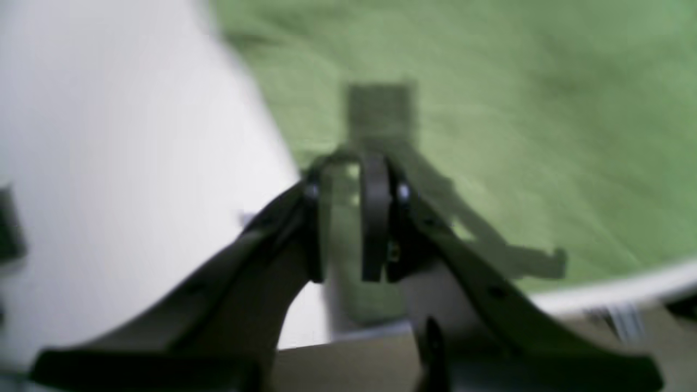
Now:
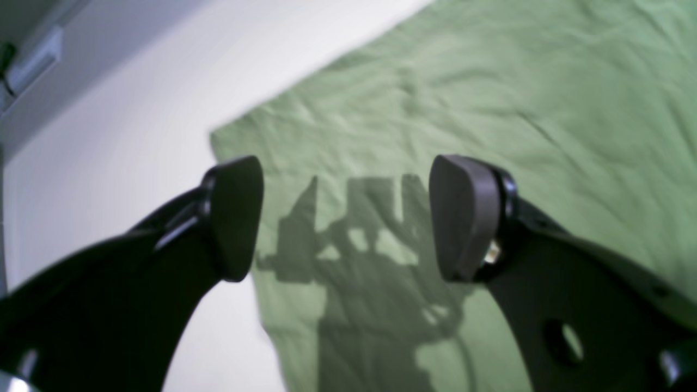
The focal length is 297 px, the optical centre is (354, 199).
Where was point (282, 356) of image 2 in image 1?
[244, 72]
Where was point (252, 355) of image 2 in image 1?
[206, 84]
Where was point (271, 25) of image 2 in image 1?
out of view
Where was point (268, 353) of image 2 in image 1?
[225, 75]
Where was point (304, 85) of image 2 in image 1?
out of view
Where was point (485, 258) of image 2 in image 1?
on the gripper
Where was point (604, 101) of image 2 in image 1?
out of view
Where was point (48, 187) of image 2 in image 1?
out of view
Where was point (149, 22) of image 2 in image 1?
out of view
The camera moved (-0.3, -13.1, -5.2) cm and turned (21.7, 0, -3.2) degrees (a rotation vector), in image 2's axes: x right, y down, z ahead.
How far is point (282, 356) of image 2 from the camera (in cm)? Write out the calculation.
Same point in image 1: (244, 72)
Lens distortion: small
Without the rotation = (244, 72) rotated by (-21.7, 0, 3.2) degrees = (257, 186)
Disparity in y = 186 - 356 = -170 px
Pixels from centre = 186 - 199 = -13 px
Depth = (focal length * move down - pixels from centre * move ahead) / disparity = (297 * (-13.1) - (-13) * (-5.2)) / (-170) = (-3890.7 - 67.6) / (-170) = -3958.3 / (-170) = 23.3 cm
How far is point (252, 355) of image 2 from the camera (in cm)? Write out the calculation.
Same point in image 1: (206, 84)
Lens distortion: small
Without the rotation = (206, 84) rotated by (-21.7, 0, 3.2) degrees = (220, 194)
Disparity in y = 194 - 355 = -161 px
Pixels from centre = 194 - 199 = -5 px
Depth = (focal length * move down - pixels from centre * move ahead) / disparity = (297 * (-13.1) - (-5) * (-5.2)) / (-161) = (-3890.7 - 26) / (-161) = -3916.7 / (-161) = 24.3 cm
